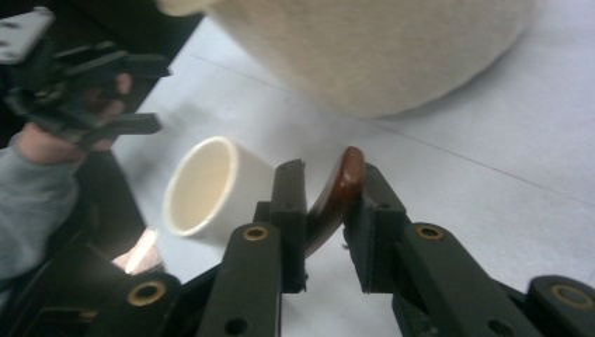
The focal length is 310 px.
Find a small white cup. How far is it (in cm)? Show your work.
Position in the image: (236, 183)
Endpoints: (192, 236), (244, 149)
Apparent size = sqrt((244 - 192)^2 + (236 - 149)^2) = 101 px
Actual size ≈ 5.5 cm
Distance = focal length * actual size / apparent size = 310 * 5.5 / 101 = 16.9 cm
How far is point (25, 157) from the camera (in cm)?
32.5
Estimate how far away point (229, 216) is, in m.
0.160
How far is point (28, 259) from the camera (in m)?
0.378
